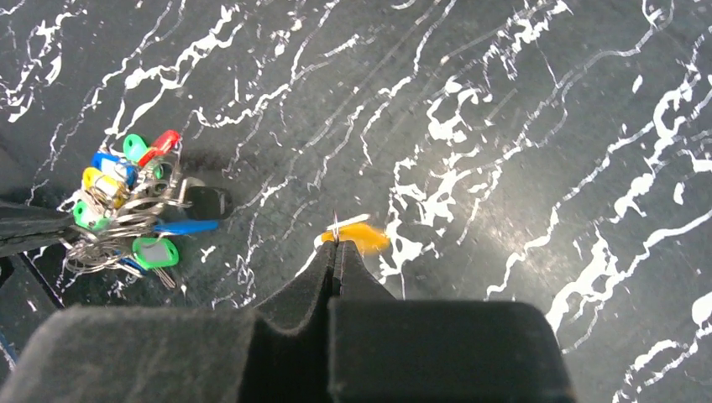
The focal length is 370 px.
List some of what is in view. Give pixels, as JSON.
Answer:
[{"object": "single orange-headed key", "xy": [359, 238]}]

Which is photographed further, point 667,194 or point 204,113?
point 204,113

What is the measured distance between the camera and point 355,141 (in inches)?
10.05

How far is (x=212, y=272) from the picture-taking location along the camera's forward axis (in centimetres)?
27.6

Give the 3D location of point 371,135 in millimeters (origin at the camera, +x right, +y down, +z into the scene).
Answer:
(10, -48, 253)

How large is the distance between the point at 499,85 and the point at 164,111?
0.838 ft

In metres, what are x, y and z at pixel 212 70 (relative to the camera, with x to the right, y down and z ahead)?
(-0.114, -0.106, 0.284)

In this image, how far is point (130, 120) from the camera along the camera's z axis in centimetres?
30.0

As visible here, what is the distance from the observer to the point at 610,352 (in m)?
0.214

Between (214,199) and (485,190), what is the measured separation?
0.178m

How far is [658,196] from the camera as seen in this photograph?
0.212m

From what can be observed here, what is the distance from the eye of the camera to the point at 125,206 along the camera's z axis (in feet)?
0.632

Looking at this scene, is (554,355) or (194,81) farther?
(194,81)

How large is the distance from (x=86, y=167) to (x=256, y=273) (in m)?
0.182

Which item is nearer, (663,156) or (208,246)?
(663,156)

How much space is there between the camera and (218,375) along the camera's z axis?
0.030 meters

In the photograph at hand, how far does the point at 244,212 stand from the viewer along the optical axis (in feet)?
0.893

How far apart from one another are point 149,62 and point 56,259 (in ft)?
0.613
